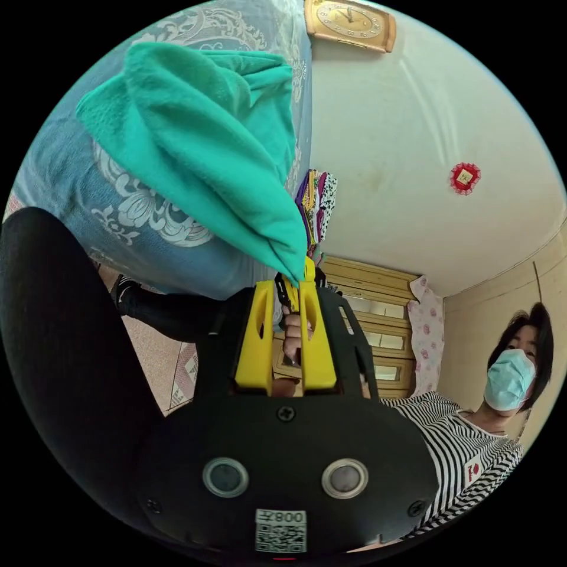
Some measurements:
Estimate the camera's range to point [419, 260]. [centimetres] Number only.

177.3

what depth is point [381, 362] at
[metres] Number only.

1.780

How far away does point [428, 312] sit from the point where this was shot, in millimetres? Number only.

1847

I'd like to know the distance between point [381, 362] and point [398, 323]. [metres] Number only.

0.564

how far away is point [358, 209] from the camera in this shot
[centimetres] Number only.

134.3

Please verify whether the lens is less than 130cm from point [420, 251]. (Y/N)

N.

